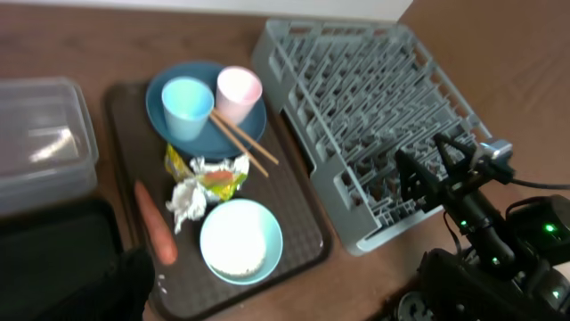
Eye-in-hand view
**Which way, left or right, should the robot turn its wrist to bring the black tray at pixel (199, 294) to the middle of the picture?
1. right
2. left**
2

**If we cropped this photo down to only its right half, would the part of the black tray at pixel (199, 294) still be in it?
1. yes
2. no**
2

